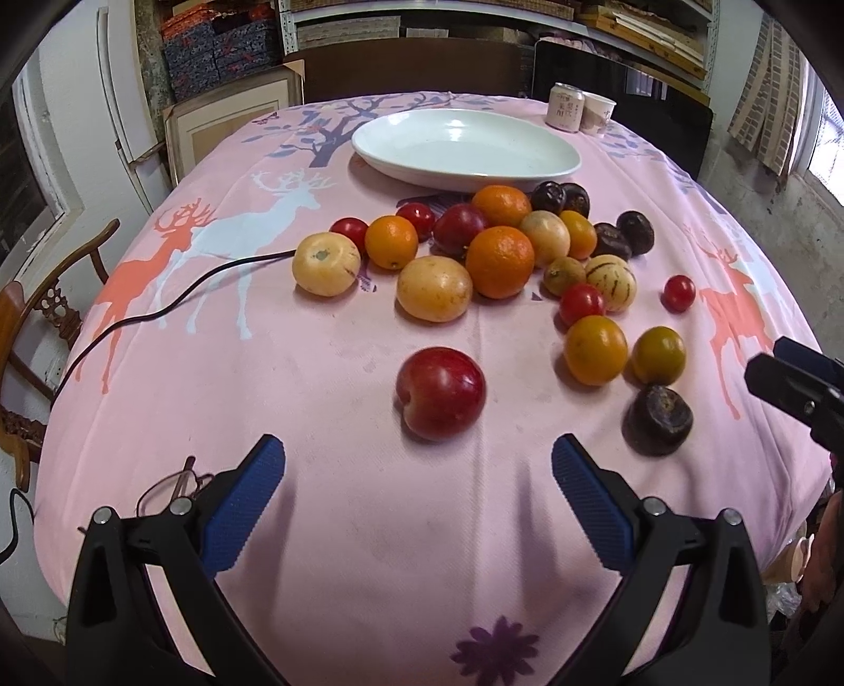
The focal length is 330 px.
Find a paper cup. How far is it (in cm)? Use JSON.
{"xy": [596, 113], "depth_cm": 41.3}
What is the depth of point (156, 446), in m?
0.138
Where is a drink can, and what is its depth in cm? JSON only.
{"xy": [565, 107], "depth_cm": 41.1}
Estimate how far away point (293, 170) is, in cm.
32.1
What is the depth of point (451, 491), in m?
0.134
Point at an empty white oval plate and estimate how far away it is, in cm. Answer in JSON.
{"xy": [464, 148], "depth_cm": 34.0}
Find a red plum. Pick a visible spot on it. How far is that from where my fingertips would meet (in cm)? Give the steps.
Where the fingertips would meet: at (416, 432), depth ≈ 13.1 cm
Red plum: at (440, 393), depth ≈ 12.8 cm
Forward = object depth - fingertip depth = 12.8 - 13.1 = -0.3 cm
Right of the fingertips ≈ 1.0 cm
Down from the fingertips ≈ -1.7 cm
Distance = √(forward² + right² + down²) = √((-0.3)² + 1.0² + (-1.7)²) = 2.0 cm
